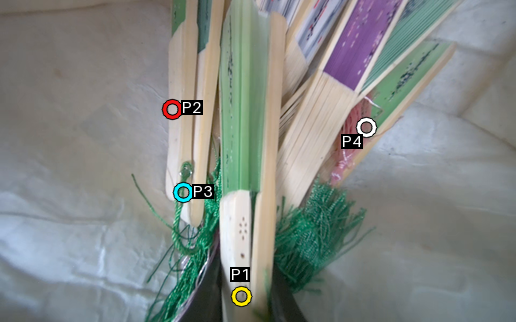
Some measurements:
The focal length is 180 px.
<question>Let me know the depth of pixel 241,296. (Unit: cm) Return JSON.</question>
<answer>{"answer_cm": 6.7}</answer>
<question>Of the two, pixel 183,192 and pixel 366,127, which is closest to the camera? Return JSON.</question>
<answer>{"answer": "pixel 183,192"}</answer>
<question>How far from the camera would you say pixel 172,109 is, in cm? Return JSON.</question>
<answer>{"answer_cm": 11.9}</answer>
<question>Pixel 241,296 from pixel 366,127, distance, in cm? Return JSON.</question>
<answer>{"answer_cm": 11.9}</answer>
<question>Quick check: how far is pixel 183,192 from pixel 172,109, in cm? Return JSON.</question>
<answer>{"answer_cm": 5.3}</answer>
